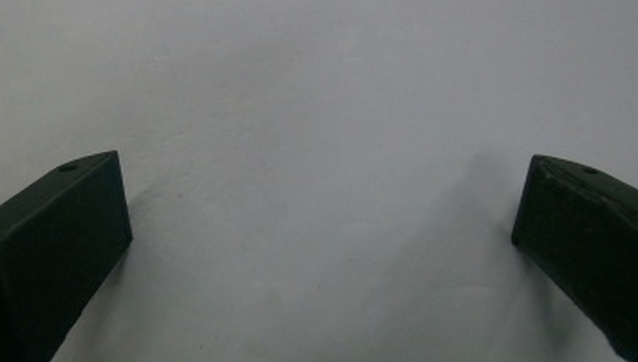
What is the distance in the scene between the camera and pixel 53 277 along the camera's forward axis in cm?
6.1

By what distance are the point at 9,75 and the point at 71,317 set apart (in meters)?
0.086

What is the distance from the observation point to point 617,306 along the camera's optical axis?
0.210ft

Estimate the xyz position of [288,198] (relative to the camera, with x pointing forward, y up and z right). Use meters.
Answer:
(0.101, -0.004, -0.008)

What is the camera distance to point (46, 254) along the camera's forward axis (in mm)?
60

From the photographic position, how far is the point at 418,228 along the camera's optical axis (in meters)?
0.100

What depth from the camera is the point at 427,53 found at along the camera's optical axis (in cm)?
12.4

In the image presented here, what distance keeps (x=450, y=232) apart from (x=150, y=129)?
0.277 feet

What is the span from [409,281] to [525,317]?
27 millimetres

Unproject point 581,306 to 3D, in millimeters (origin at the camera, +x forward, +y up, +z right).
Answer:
(71, -22, 46)

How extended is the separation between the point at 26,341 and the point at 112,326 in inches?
1.24

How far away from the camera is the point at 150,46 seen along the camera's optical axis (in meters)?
0.117

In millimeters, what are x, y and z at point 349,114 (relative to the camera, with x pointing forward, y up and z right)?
(113, 19, 9)

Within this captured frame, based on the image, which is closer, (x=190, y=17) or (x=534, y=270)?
(x=534, y=270)

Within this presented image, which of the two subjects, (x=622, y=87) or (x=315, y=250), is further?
(x=622, y=87)

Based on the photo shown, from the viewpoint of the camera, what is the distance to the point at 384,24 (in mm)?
128

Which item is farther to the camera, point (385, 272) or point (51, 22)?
point (51, 22)

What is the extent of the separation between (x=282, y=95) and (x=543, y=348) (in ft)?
0.297

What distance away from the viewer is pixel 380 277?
9.5cm

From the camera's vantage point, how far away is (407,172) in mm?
107

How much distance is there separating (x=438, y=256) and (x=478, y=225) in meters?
0.014
